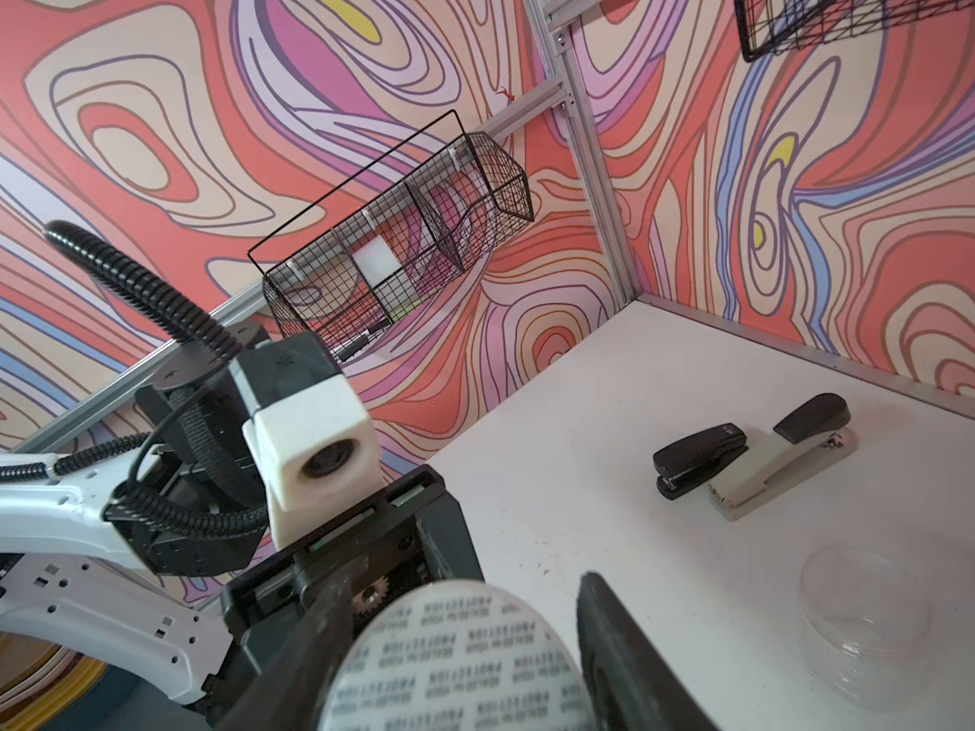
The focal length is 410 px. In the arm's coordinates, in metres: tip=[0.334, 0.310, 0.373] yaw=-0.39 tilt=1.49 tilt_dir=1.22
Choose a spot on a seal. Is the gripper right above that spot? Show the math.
Seal: pixel (451, 659)
Where the gripper would land: (473, 598)
Gap right in the picture ≈ -0.002 m
Gap up in the picture ≈ -0.015 m
Picture right, in the arm's axes = (cos(yaw), sin(yaw)) = (cos(-0.39), sin(-0.39)) = (0.925, -0.380)
Picture up, in the arm's axes = (-sin(yaw), cos(yaw)) = (0.380, 0.925)
Move = gap right × picture right + gap up × picture up = -0.002 × (0.925, -0.380) + (-0.015) × (0.380, 0.925) = (-0.008, -0.013) m
Goal = tip + move = (0.334, 0.310) + (-0.008, -0.013) = (0.326, 0.297) m
Length of the move = √((-0.008)² + (-0.013)²) = 0.015 m
Lined up (within 0.02 m)? 0.015 < 0.02, so yes
